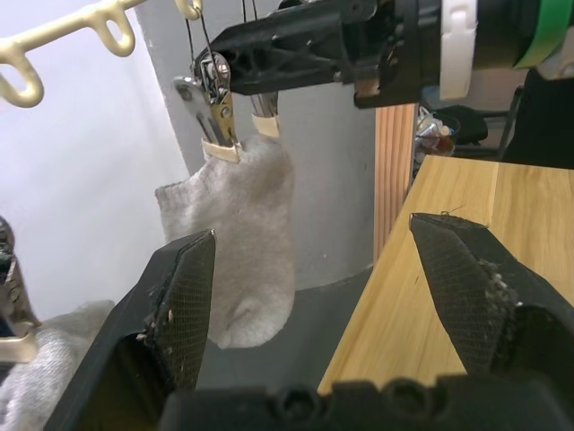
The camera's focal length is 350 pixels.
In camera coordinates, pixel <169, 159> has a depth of 0.916 meters.
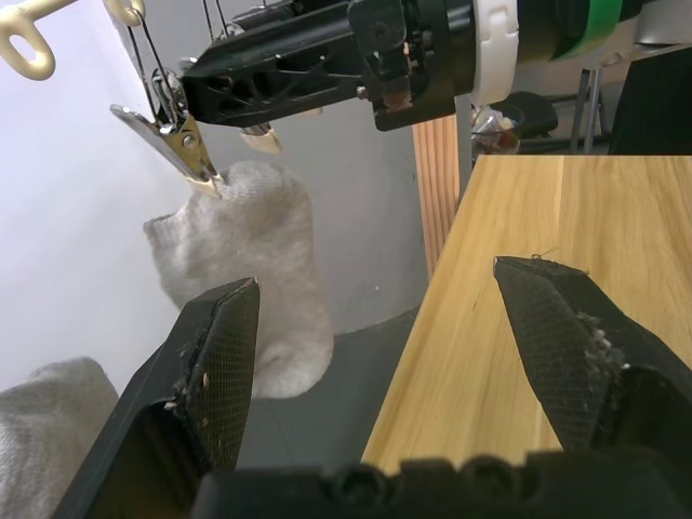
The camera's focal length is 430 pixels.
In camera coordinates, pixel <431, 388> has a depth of 0.355 meters.
